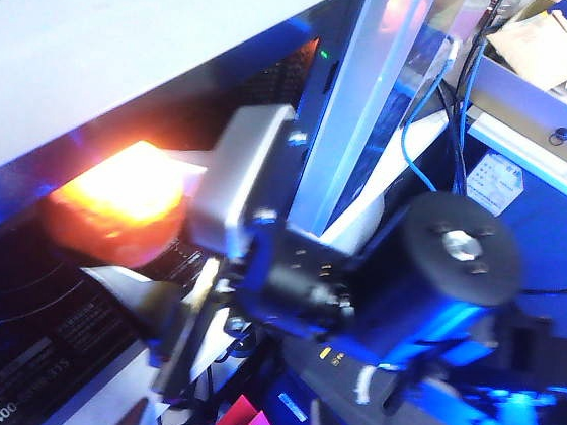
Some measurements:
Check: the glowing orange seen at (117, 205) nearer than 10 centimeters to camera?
no
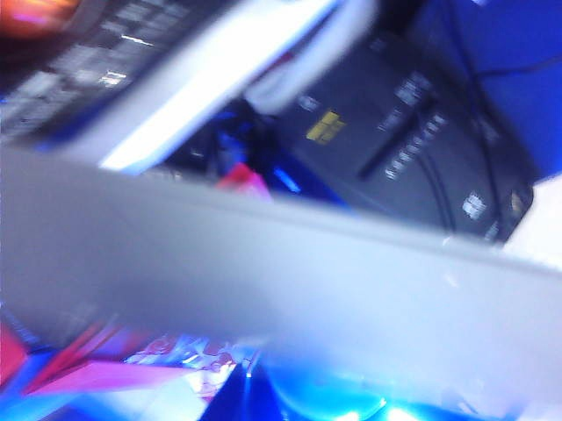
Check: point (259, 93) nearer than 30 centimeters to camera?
no
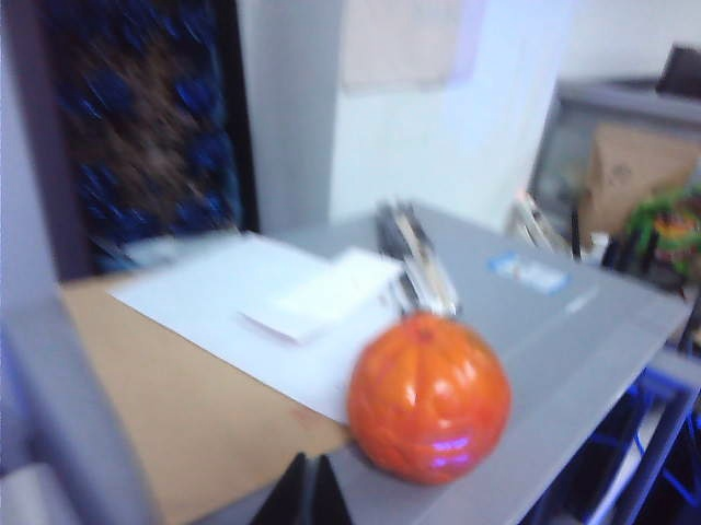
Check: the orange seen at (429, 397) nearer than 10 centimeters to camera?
no
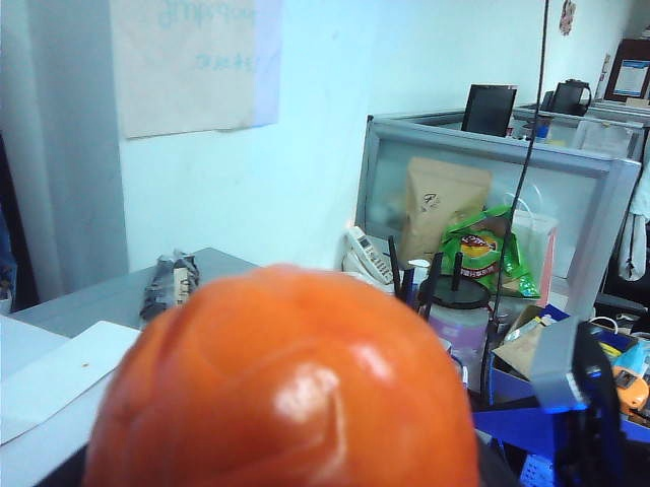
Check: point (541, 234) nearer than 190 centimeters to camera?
yes
